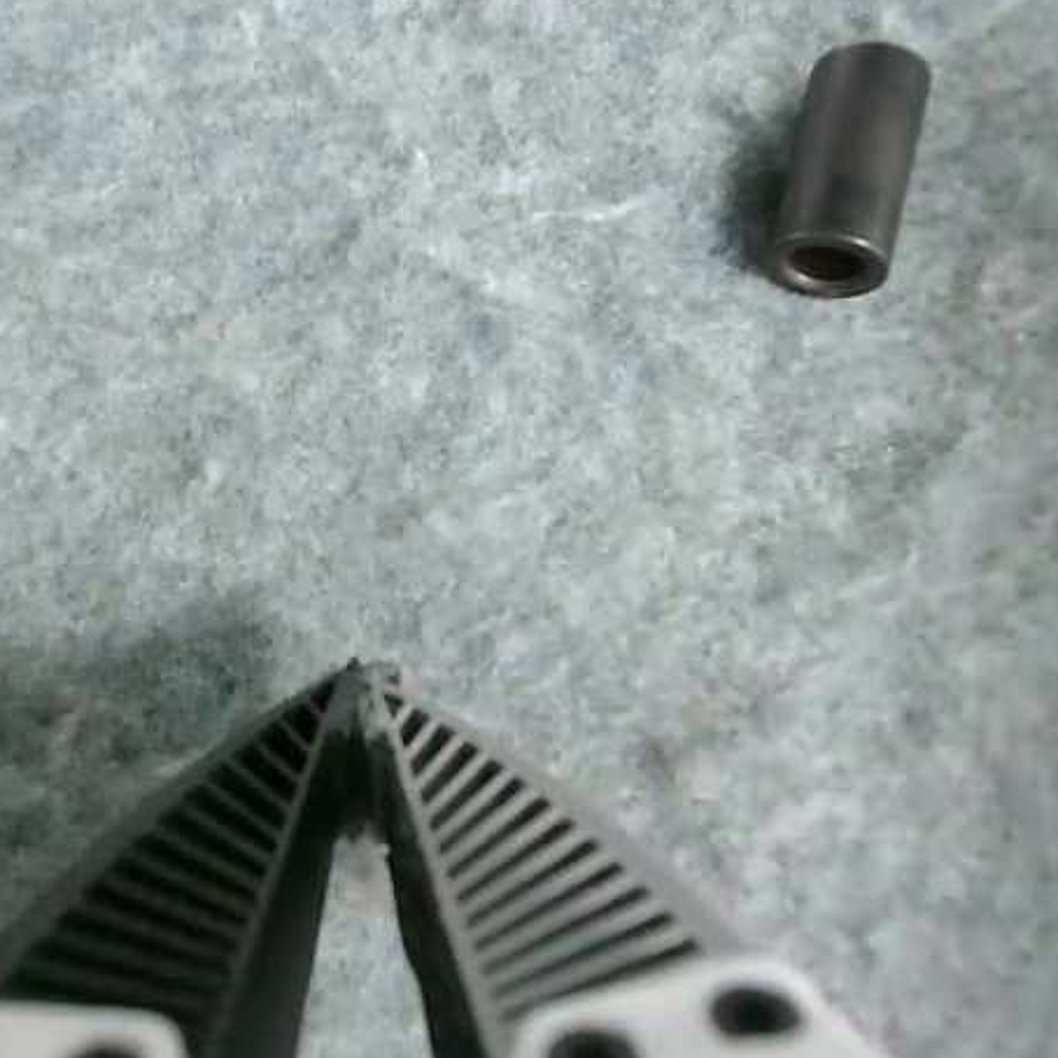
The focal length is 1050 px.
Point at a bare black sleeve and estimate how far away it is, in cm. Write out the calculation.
Position in the image: (844, 171)
Edges: (817, 295), (880, 44)
Apparent size = √((880 − 817)² + (295 − 44)²) = 259 px
True size ≈ 3.7 cm
Distance = focal length × true size / apparent size = 1050 × 3.7 / 259 = 15.0 cm
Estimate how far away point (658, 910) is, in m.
0.08
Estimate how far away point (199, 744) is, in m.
0.15
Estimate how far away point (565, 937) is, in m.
0.08
